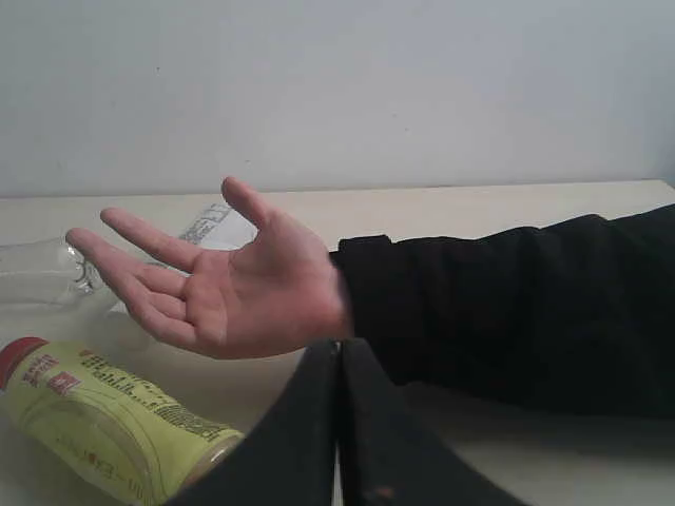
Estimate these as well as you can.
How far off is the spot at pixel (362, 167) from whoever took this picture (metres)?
Somewhere near 0.699 metres.
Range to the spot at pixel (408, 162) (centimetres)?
I'd estimate 69.5 centimetres.
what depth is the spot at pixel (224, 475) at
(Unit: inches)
The spot at pixel (224, 475) sits about 2.6 inches away.
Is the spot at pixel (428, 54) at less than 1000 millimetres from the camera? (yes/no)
Yes
